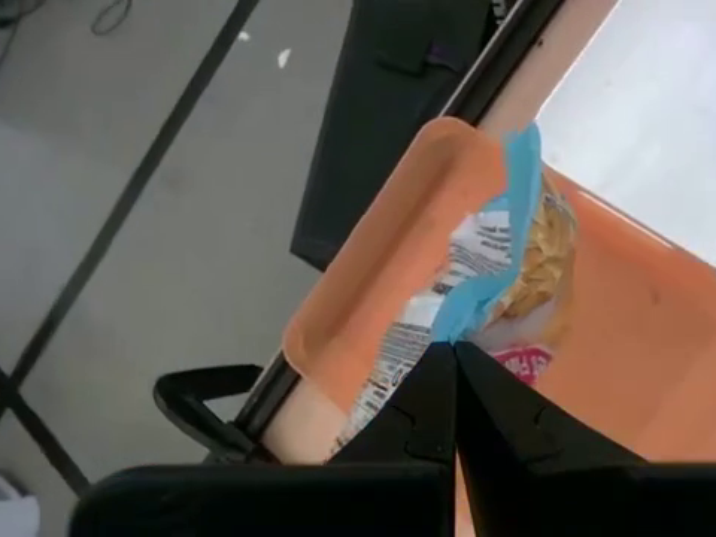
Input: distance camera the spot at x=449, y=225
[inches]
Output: 13.6 inches
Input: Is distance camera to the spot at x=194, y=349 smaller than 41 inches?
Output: No
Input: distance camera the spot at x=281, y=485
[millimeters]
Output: 36 millimeters
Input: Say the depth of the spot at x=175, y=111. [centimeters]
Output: 160.6 centimeters
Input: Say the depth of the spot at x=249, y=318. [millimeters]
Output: 1412 millimeters
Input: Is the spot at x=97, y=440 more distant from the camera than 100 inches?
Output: No
